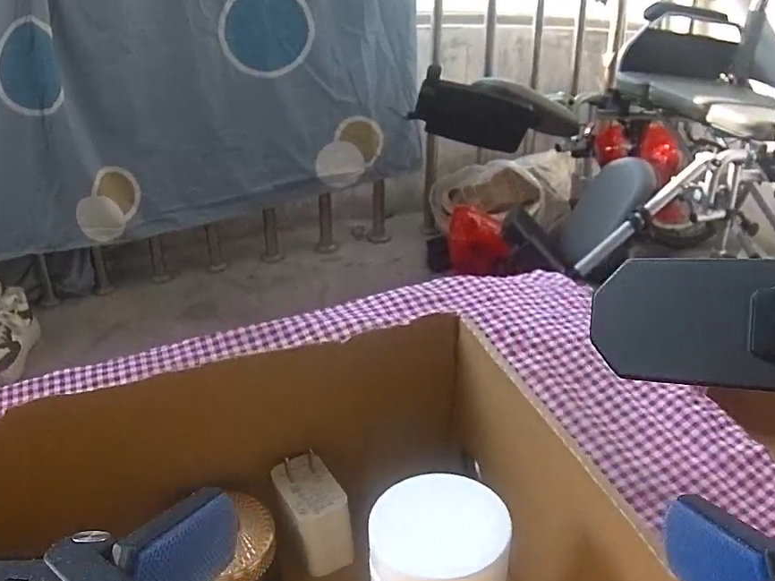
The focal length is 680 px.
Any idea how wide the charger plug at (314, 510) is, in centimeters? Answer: Close to 3 centimeters.
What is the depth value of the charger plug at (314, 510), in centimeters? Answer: It's roughly 29 centimeters from the lens.
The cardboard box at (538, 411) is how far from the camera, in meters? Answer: That's 0.27 meters.
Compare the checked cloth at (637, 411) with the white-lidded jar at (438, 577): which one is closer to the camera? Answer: The nearer one is the white-lidded jar.
